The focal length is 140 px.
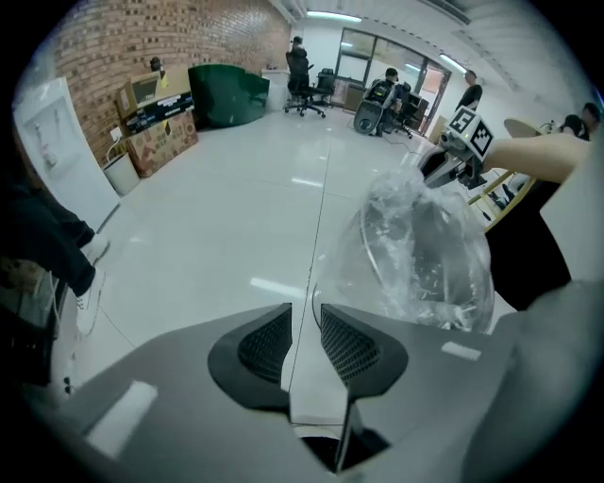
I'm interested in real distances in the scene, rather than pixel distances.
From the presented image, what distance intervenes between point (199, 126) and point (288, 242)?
195.5cm

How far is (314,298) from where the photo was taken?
1.244ft

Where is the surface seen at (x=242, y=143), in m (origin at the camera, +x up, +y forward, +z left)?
(0.740, 0.965, 0.494)

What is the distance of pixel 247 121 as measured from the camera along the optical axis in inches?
53.77

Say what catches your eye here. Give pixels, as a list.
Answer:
- clear bag (415,250)

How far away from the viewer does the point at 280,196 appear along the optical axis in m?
0.61

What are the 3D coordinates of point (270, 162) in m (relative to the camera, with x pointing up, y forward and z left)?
(0.448, 0.794, 0.204)

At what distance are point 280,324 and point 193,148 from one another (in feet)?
4.84

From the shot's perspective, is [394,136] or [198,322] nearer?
[198,322]

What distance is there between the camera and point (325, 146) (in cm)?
105.0

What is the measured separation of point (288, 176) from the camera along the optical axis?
0.72m

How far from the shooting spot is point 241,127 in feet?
4.13

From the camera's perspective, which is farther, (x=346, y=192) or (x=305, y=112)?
(x=305, y=112)

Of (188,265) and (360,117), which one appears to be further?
(360,117)

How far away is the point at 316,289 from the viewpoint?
396mm

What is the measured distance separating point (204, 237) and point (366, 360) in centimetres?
56.3

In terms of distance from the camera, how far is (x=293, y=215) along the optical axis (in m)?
0.56

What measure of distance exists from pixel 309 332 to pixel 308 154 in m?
1.02
